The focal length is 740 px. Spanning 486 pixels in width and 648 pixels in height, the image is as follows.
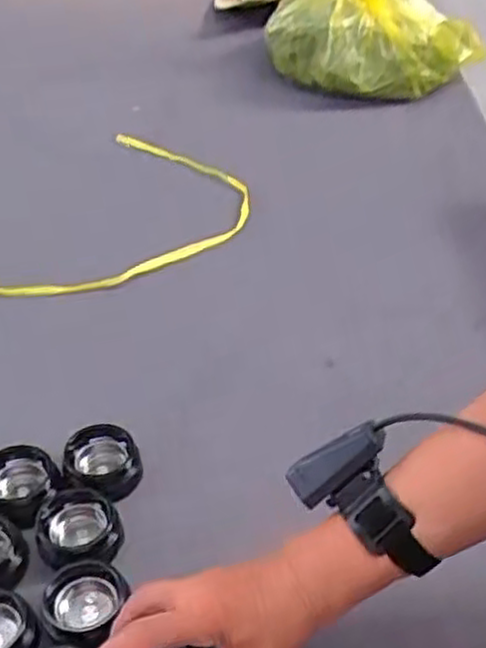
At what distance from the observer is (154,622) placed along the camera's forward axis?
0.451 metres

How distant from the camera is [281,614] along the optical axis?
45.9cm

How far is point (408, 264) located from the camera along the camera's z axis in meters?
0.923

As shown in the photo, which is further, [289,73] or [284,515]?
[289,73]

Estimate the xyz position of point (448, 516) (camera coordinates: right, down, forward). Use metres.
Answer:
(0.131, 0.122, 0.449)

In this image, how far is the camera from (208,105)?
1209mm

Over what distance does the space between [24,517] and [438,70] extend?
874 mm

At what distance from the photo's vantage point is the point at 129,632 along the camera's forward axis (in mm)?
447

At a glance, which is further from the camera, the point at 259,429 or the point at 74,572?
the point at 259,429

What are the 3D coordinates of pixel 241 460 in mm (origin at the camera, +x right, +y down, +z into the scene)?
(-2, 139, 737)

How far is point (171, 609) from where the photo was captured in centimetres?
46.7

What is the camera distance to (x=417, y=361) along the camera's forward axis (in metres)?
0.794

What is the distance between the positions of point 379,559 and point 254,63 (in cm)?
95.8

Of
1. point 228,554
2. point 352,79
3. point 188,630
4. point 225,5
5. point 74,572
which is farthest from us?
point 225,5

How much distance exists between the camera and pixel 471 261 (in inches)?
36.77

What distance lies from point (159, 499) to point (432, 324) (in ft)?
1.185

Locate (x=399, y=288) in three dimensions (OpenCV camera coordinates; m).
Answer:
(0.188, -0.041, 0.884)

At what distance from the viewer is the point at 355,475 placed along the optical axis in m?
0.490

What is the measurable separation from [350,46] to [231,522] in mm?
711

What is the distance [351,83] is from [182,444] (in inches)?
26.14

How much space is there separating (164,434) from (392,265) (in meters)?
0.364

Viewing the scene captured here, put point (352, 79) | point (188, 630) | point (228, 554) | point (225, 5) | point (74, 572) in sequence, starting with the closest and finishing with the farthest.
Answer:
point (188, 630) → point (74, 572) → point (228, 554) → point (352, 79) → point (225, 5)

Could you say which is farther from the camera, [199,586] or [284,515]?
[284,515]
